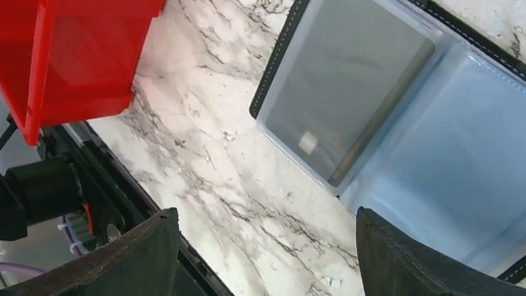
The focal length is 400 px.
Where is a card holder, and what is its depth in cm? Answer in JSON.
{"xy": [413, 117], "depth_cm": 17.1}
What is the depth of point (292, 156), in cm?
21.7
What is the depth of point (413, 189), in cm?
18.0
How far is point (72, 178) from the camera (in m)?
0.419
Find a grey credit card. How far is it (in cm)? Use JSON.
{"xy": [361, 56], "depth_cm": 17.5}
